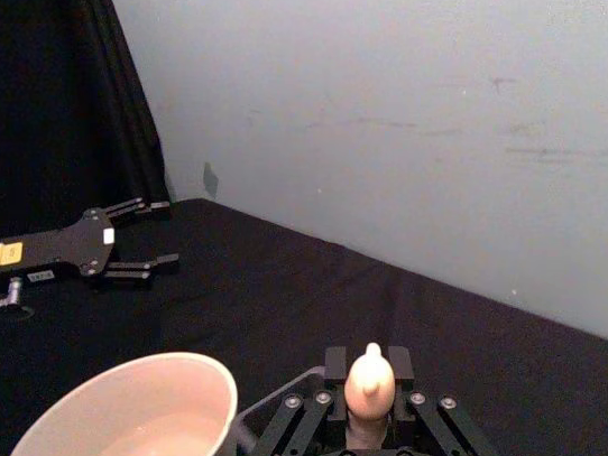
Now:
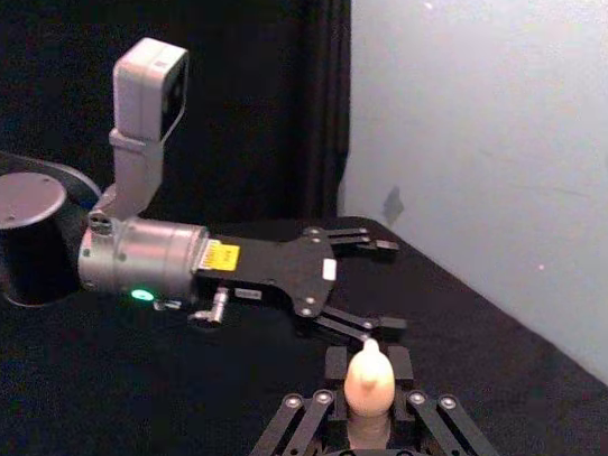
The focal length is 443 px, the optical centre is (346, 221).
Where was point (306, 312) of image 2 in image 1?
[91, 271]
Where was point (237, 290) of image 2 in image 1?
[29, 276]
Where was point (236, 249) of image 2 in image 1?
[19, 244]
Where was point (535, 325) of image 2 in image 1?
[330, 237]
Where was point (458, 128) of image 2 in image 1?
[230, 96]
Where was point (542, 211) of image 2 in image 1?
[304, 145]
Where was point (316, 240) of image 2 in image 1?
[95, 217]
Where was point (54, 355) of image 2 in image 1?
out of view
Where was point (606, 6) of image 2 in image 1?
out of view
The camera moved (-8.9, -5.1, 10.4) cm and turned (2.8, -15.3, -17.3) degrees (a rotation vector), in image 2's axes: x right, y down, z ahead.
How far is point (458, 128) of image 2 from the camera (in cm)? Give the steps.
Same point in image 1: (230, 96)
Lens distortion: small
Without the rotation = (230, 96) rotated by (-2.8, 15.3, 17.3) degrees = (387, 111)
Shift in x = 387 - 458 = -71 px
Pixels from centre = 387 - 346 = 41 px
Depth = (focal length * move right - pixels from centre * move ahead) / shift = (443 * (-8.9) - 41 * 10.4) / (-71) = (-3942.7 - 426.4) / (-71) = -4369.1 / (-71) = 61.5 cm
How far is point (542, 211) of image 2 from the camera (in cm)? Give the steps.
Same point in image 1: (304, 145)
Lens distortion: small
Without the rotation = (304, 145) rotated by (-2.8, 15.3, 17.3) degrees = (443, 175)
Shift in x = 443 - 542 = -99 px
Pixels from centre = 443 - 346 = 97 px
Depth = (focal length * move right - pixels from centre * move ahead) / shift = (443 * (-8.9) - 97 * 10.4) / (-99) = (-3942.7 - 1008.8) / (-99) = -4951.5 / (-99) = 50.0 cm
